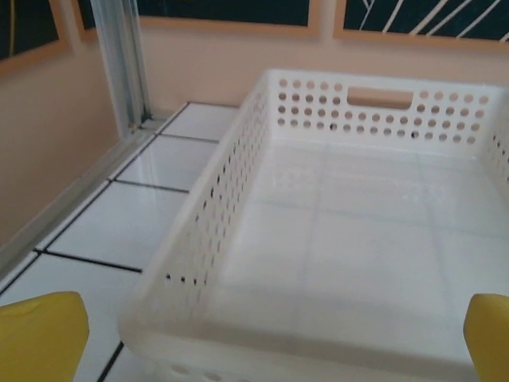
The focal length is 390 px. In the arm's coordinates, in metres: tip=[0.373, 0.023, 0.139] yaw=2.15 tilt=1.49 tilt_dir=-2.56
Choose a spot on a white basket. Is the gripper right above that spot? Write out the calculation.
White basket: at (340, 230)
Going straight down, the gripper lands: below the picture
Gap right in the picture: about 0.060 m
Gap up in the picture: about 0.184 m
Picture right, in the arm's axes = (cos(yaw), sin(yaw)) = (cos(2.15), sin(2.15)) = (-0.547, 0.837)
Picture up, in the arm's axes = (-sin(yaw), cos(yaw)) = (-0.837, -0.547)
Move = gap right * picture right + gap up * picture up = 0.060 * (-0.547, 0.837) + 0.184 * (-0.837, -0.547) = (-0.187, -0.050) m
Goal = tip + move = (0.373, 0.023) + (-0.187, -0.050) = (0.186, -0.027) m
Distance to move = sqrt((-0.187)^2 + (-0.050)^2) = 0.194 m
Lined up (within 0.02 m)? 0.194 >= 0.02, so no
